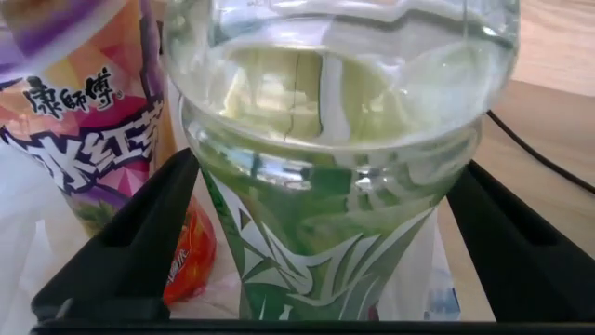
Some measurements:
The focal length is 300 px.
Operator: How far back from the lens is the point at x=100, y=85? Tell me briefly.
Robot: Measured from the camera, the point at x=100, y=85 is 9.2 centimeters away.
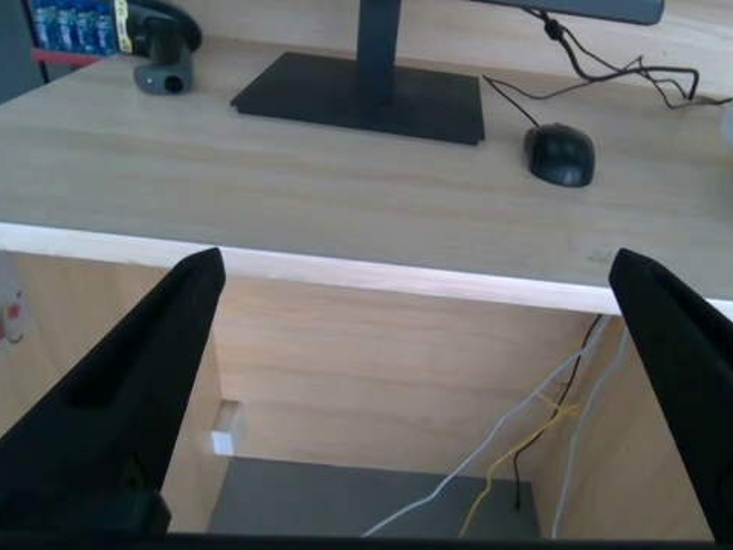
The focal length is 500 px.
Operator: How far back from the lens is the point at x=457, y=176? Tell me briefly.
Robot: Measured from the camera, the point at x=457, y=176 is 39.4 centimeters away.
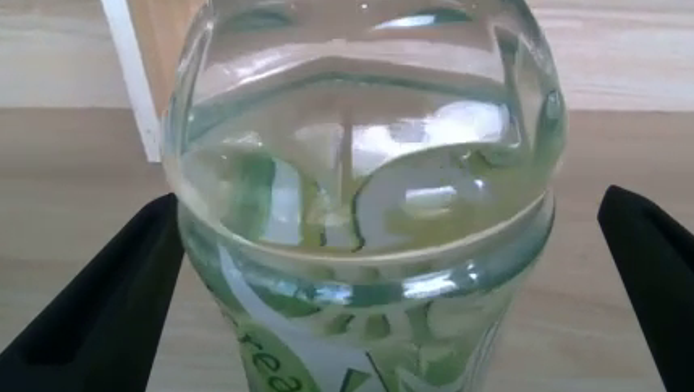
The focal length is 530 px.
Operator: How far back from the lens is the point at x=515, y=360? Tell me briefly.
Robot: Measured from the camera, the point at x=515, y=360 is 23.9 centimeters away.
